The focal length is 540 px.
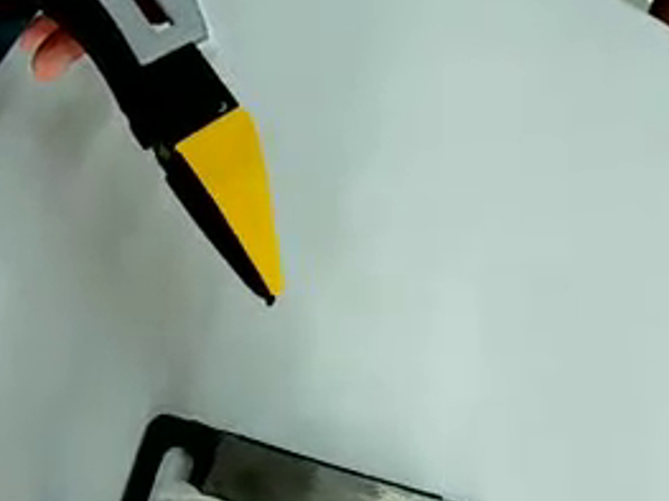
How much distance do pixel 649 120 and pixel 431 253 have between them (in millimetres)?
198

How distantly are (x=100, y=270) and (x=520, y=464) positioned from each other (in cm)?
19.2

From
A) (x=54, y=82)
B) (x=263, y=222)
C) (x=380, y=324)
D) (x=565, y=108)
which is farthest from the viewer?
(x=565, y=108)

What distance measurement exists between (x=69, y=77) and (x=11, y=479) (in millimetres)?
198

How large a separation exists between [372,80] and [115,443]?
211 mm

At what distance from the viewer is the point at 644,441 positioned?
213mm

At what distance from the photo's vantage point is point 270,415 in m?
0.194

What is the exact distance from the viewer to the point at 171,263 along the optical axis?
0.699ft

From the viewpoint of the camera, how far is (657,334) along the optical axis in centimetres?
23.7

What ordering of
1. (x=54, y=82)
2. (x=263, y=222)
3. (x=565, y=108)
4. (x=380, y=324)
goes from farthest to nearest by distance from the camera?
(x=565, y=108)
(x=54, y=82)
(x=380, y=324)
(x=263, y=222)

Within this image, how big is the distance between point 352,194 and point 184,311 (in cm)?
9.0

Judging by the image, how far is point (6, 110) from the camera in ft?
0.767

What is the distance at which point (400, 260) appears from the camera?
0.751ft

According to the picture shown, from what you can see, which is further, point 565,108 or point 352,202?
point 565,108

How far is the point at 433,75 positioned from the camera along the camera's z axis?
279 mm

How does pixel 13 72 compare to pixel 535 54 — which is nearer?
pixel 13 72

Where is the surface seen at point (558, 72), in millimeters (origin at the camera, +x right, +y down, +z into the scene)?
(139, -112, 300)

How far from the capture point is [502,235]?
243mm

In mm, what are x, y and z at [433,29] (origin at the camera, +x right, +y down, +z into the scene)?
(60, -131, 296)

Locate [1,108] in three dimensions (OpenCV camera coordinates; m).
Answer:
(-0.170, -0.079, 0.234)

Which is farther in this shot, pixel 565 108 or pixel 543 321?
pixel 565 108

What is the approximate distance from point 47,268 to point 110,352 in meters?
0.048

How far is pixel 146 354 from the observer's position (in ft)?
0.642
